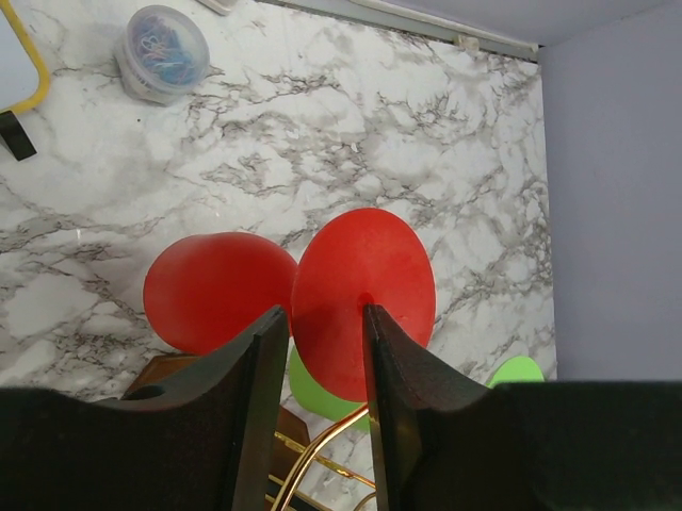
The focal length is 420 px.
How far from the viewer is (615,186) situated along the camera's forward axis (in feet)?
2.538

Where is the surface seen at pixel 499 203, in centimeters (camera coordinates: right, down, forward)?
(26.3, -9.8, 71.1)

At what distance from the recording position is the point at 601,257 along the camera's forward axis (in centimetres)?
81.4

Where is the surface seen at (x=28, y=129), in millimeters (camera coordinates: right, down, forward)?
(-225, -94, 294)

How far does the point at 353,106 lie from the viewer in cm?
49.1

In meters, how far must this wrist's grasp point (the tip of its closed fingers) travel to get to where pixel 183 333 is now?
0.116

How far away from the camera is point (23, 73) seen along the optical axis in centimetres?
26.5

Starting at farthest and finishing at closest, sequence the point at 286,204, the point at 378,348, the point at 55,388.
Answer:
the point at 286,204 > the point at 55,388 > the point at 378,348

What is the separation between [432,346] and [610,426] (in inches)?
23.26

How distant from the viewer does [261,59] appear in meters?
0.411

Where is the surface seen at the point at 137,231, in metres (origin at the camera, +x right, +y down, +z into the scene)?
(-0.171, -0.024, 0.343)

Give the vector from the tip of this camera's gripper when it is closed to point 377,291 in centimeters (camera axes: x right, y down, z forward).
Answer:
(2.0, -0.7, 1.2)

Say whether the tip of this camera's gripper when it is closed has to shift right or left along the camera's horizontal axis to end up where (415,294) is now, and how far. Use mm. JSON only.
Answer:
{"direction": "right", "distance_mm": 36}

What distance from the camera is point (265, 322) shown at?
0.123m

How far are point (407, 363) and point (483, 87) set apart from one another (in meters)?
0.683

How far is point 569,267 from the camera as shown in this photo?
0.862 metres

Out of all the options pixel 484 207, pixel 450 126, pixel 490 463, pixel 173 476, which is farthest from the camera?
pixel 484 207

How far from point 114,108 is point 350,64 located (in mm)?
269

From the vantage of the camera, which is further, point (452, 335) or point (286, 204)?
point (452, 335)

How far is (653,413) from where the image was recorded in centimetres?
3.2

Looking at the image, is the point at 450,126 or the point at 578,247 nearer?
the point at 450,126

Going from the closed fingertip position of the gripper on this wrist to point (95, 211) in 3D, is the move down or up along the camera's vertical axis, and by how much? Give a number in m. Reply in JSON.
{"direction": "up", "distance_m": 0.057}

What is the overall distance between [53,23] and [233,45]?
0.144 metres

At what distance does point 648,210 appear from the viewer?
0.743m

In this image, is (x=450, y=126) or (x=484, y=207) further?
(x=484, y=207)

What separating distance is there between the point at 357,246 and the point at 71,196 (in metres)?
0.266

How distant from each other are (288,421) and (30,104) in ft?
1.128
